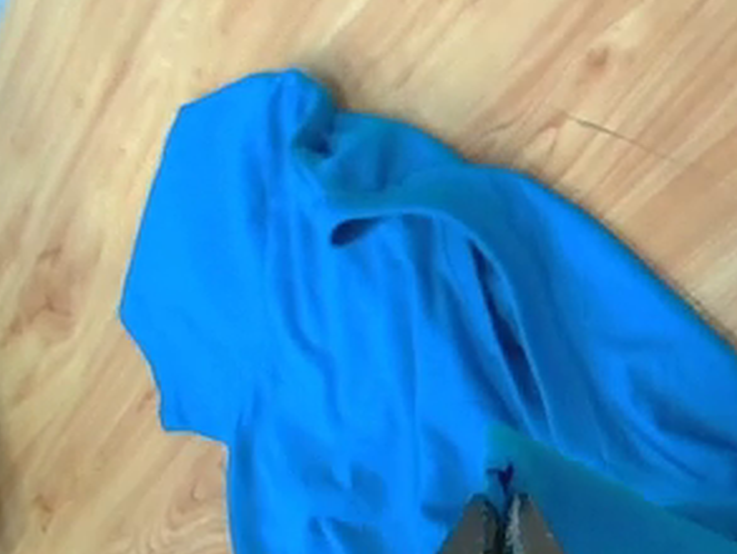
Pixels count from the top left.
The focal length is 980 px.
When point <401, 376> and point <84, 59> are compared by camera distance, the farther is point <84, 59>.
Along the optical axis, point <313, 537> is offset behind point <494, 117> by 0.09 meters.
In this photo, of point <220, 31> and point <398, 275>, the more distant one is point <220, 31>.
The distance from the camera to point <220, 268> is 0.50 meters.
